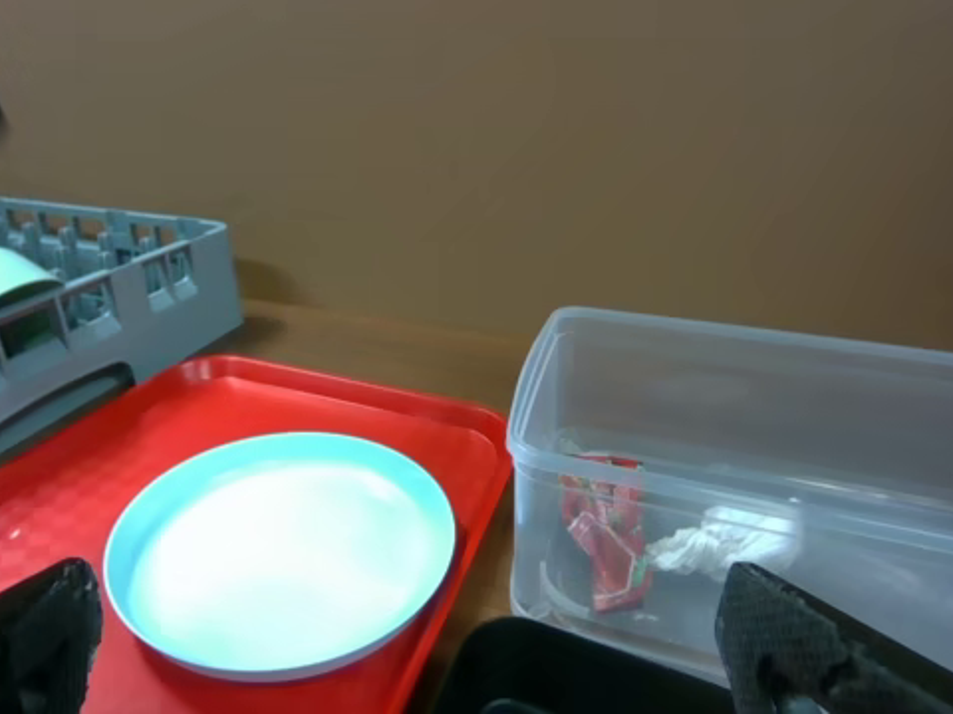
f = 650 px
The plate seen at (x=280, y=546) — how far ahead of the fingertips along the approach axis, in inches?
That'd be 8.4 in.
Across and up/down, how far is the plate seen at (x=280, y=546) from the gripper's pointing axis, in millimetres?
Aligning the claw with the plate seen at (x=280, y=546) in the gripper's frame takes 73 mm to the left and 177 mm down.
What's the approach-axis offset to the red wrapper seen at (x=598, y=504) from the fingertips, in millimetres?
About 153 mm, forward only.
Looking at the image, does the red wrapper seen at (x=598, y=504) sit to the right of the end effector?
Yes.
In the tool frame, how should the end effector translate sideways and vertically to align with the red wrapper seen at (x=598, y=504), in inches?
Move the gripper 3.2 in to the right and 4.0 in down.
